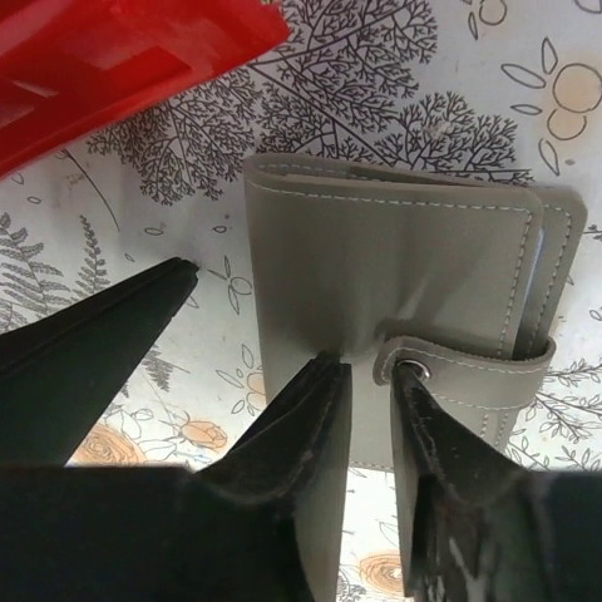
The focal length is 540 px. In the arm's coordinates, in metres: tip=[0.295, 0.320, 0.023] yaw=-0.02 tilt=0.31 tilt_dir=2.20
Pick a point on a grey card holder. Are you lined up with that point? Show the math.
Grey card holder: at (388, 257)
Where the gripper would land: (377, 348)
Error right in the picture ~ 0.002 m
Error up in the picture ~ 0.030 m
Picture right, in the arm's axes = (cos(yaw), sin(yaw)) = (cos(-0.02), sin(-0.02)) = (1.000, -0.020)
Picture up, in the arm's axes = (-sin(yaw), cos(yaw)) = (0.020, 1.000)
Move = error right * picture right + error up * picture up = 0.002 * (1.000, -0.020) + 0.030 * (0.020, 1.000) = (0.003, 0.030) m
Target = tip + move = (0.295, 0.320) + (0.003, 0.030) = (0.298, 0.350) m
Length of the move = sqrt(0.003**2 + 0.030**2) = 0.030 m
Lined up (within 0.02 m)? 0.030 >= 0.02, so no
